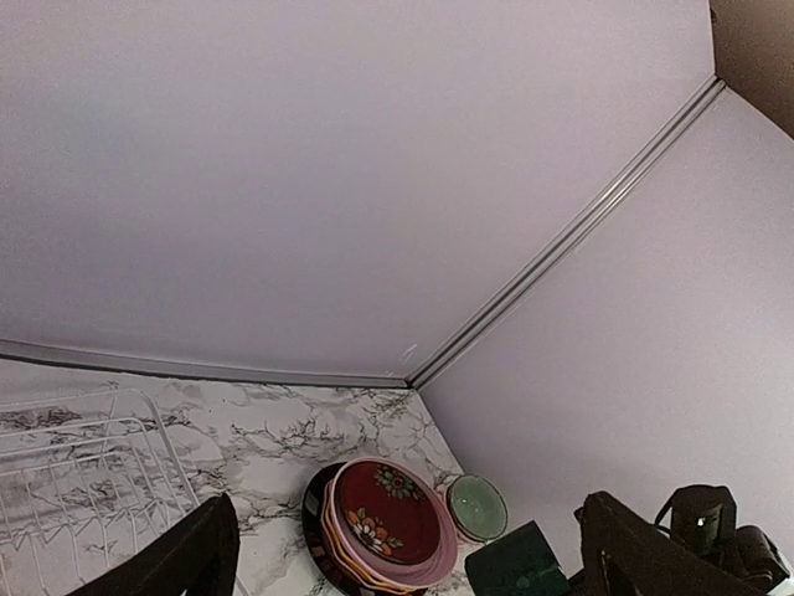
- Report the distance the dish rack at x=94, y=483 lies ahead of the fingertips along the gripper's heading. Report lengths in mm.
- Around 154 mm.
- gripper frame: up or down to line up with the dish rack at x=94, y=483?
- Down.
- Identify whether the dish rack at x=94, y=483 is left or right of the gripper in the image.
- Left.
